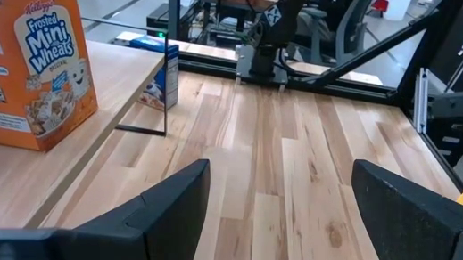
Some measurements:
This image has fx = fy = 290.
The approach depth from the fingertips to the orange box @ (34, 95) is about 10 centimetres.
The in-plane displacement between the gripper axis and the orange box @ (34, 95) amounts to 17 centimetres left and 1 centimetre up.
